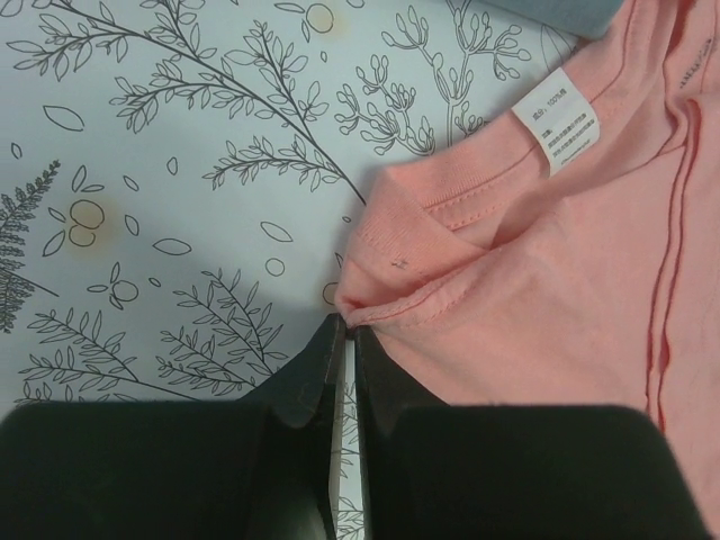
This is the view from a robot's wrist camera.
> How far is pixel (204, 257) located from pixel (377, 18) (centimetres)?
around 9.7 cm
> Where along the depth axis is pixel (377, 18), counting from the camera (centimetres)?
around 14.6 cm
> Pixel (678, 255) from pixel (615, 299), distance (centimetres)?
around 4.3 cm
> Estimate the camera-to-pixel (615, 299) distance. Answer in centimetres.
around 19.2 cm
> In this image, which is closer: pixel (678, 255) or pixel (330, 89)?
pixel (330, 89)
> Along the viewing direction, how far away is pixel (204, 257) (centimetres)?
around 13.7 cm
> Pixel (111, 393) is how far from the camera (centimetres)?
around 13.2 cm
